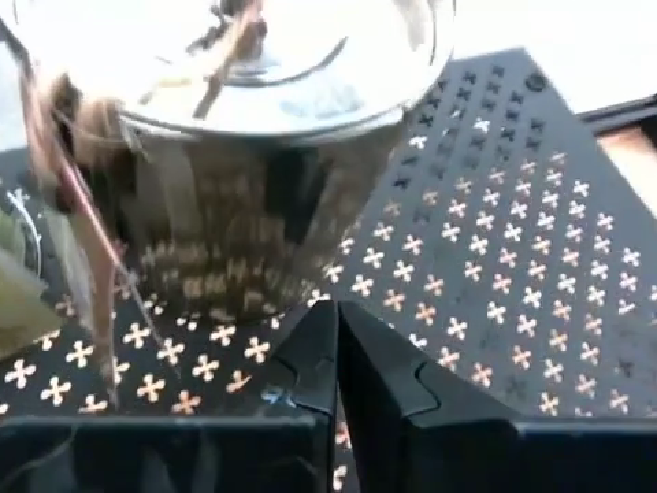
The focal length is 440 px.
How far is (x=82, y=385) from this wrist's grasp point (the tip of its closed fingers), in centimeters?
7.0

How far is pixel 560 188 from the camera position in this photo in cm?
18.4

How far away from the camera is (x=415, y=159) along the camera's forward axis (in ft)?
0.578

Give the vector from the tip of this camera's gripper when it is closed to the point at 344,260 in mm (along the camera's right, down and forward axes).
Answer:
(4, -15, 41)

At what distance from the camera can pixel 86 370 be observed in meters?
0.116

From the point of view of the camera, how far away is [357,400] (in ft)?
0.268

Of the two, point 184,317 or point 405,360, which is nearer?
point 405,360

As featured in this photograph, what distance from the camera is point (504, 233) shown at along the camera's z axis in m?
0.169

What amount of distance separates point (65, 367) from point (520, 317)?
0.467 ft

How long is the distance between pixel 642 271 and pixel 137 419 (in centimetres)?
19.2

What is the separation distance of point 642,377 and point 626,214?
6.5 cm

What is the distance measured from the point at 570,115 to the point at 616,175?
3.3 cm

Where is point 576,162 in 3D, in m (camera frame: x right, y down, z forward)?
(0.103, -0.035, 0.192)

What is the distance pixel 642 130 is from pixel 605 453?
47.5 cm

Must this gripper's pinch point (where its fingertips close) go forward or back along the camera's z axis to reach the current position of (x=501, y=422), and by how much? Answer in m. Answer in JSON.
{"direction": "back", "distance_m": 0.073}

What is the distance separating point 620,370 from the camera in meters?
0.154

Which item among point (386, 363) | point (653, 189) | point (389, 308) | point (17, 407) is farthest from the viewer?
point (653, 189)

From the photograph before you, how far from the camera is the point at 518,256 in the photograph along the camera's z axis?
165mm

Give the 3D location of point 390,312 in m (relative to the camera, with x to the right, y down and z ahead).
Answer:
(0.020, 0.022, 0.146)

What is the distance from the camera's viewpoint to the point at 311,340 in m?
0.081

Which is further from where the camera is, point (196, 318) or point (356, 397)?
point (196, 318)

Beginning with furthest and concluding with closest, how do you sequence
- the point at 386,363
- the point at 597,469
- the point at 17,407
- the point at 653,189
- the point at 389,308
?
the point at 653,189
the point at 389,308
the point at 17,407
the point at 386,363
the point at 597,469

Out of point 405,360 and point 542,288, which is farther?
point 542,288

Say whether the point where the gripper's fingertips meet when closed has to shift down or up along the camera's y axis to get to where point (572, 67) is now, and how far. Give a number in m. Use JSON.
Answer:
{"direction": "up", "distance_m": 0.194}

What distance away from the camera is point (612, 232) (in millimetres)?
179

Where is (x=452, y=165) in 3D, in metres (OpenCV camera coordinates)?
(0.048, -0.032, 0.178)

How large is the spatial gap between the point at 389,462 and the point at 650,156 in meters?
0.453
